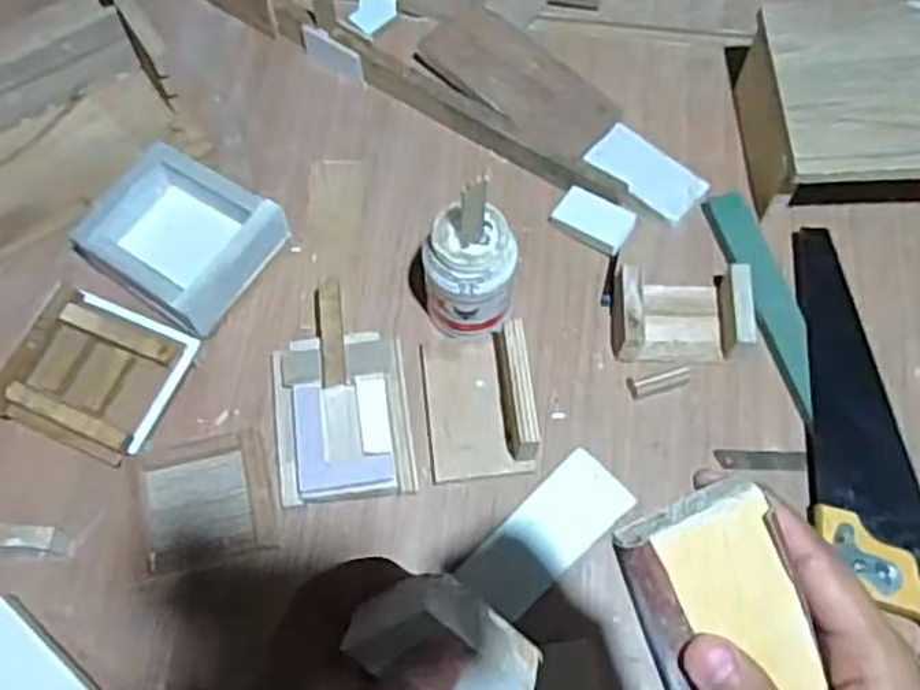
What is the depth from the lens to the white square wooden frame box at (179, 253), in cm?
79.5
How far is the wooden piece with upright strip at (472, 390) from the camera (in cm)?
73.7
